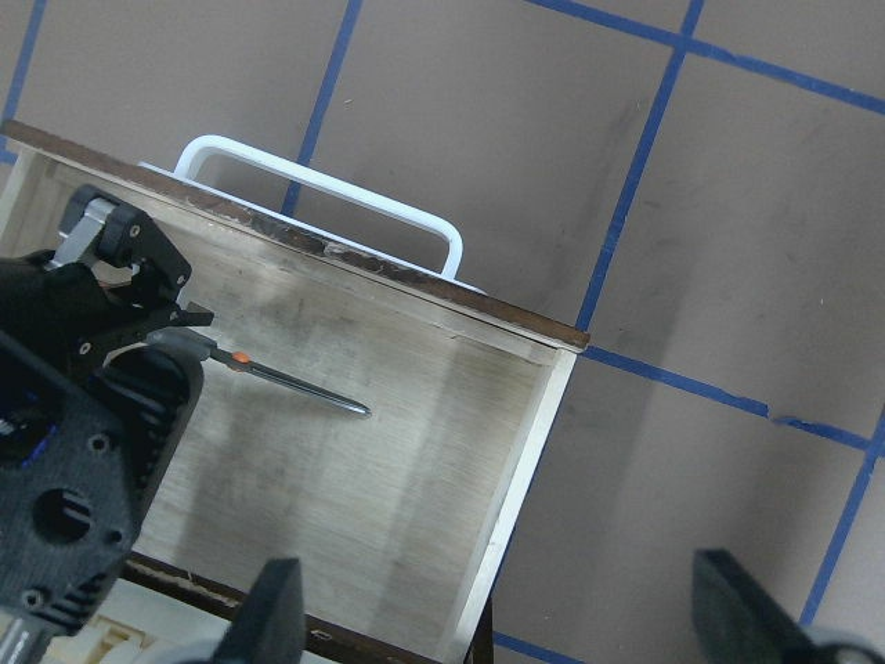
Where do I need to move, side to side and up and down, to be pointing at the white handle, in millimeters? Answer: Left by 147 mm / up by 144 mm
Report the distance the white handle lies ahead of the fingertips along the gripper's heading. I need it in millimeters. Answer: 211 mm
